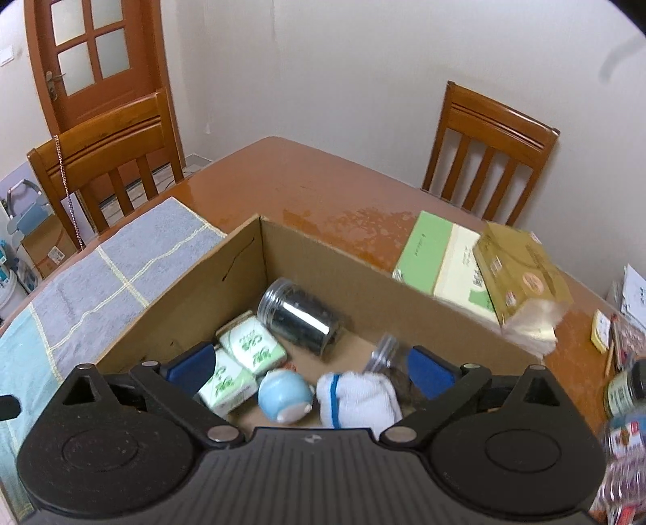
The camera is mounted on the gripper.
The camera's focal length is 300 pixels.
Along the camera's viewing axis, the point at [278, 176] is 51.6 centimeters out.
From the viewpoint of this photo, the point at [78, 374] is 6.8 centimeters away.
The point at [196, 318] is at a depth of 25.8 centimeters.
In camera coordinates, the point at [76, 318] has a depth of 30.6 centimeters.
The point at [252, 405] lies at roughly 26.1 centimeters from the camera.
